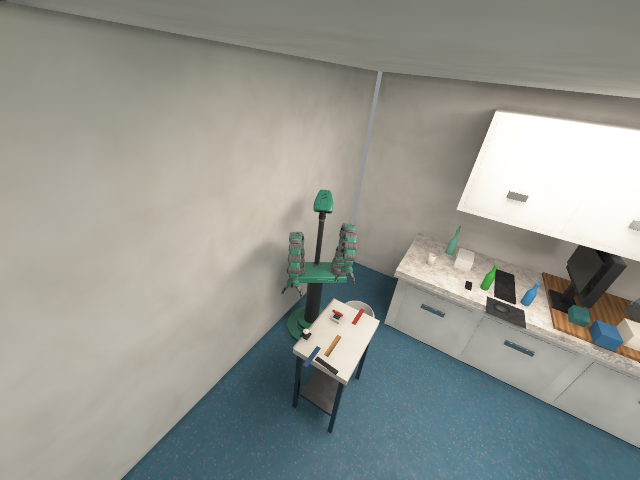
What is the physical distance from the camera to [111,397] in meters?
1.59

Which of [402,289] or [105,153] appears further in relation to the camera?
[402,289]

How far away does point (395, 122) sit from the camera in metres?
3.22

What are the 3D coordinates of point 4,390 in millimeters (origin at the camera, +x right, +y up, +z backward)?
(-1315, -627, -1131)

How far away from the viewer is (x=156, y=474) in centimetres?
192.7

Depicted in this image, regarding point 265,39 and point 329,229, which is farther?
point 329,229

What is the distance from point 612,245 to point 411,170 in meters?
1.92

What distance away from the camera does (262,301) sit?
272.9 cm

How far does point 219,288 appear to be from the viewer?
2089mm

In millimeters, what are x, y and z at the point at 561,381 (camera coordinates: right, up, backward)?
(2224, -1303, -2497)

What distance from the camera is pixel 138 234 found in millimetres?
1393

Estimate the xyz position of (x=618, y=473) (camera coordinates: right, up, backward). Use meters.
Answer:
(2.444, -1.912, -2.221)

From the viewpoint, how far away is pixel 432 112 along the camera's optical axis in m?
2.99

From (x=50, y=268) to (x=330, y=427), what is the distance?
2152 mm

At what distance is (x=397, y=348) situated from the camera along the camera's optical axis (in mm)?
3045

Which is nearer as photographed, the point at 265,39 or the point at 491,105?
the point at 265,39

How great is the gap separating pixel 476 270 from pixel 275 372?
7.742 feet

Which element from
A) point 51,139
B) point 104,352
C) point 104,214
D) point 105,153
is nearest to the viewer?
point 51,139

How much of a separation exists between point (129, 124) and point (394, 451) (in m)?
2.83

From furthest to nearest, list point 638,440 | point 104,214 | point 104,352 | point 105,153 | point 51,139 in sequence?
point 638,440 → point 104,352 → point 104,214 → point 105,153 → point 51,139

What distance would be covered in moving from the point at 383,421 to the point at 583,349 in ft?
5.71

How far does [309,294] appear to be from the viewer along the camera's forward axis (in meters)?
2.84

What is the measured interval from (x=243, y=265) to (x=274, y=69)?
145.6 cm
